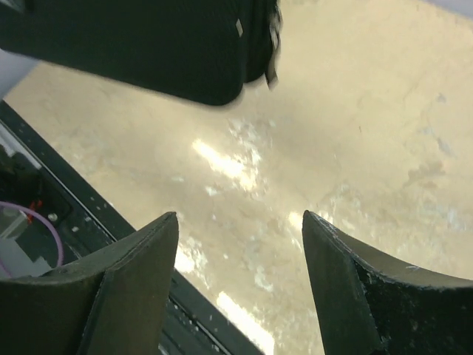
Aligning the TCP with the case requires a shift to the left.
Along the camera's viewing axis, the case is 15.1 cm out.
